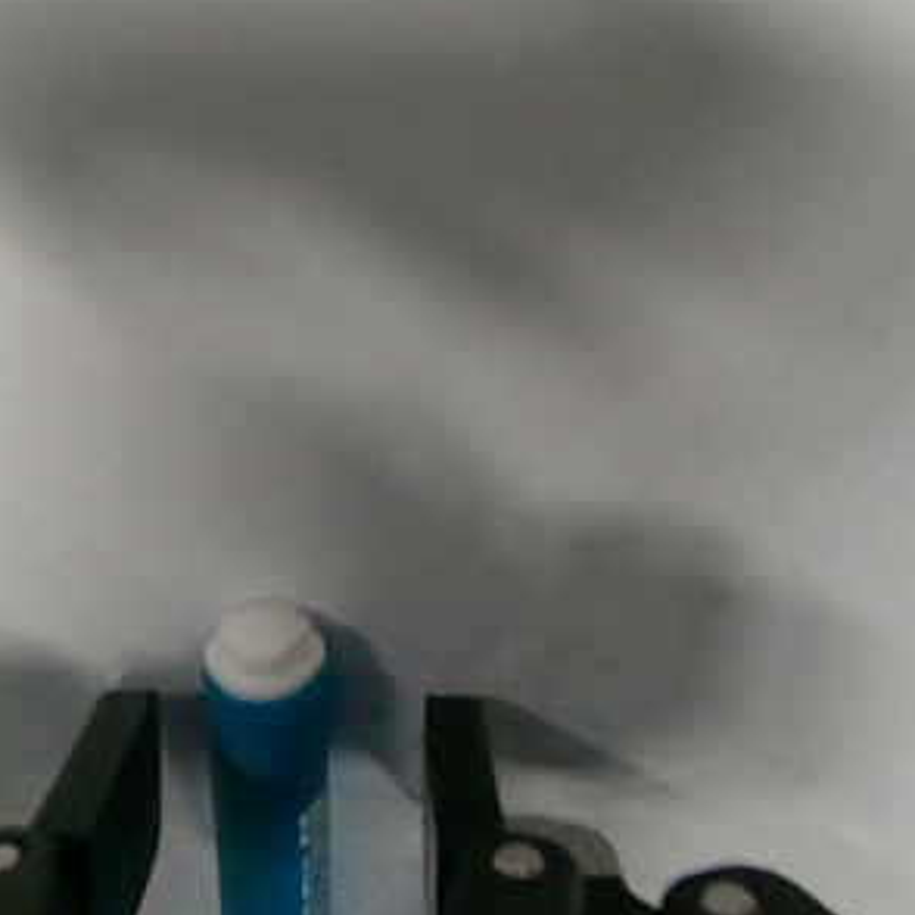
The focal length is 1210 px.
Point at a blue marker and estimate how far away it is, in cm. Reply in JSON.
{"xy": [269, 686], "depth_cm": 14.6}
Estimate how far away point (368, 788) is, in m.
0.17
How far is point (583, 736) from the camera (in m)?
0.16
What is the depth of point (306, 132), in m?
0.14
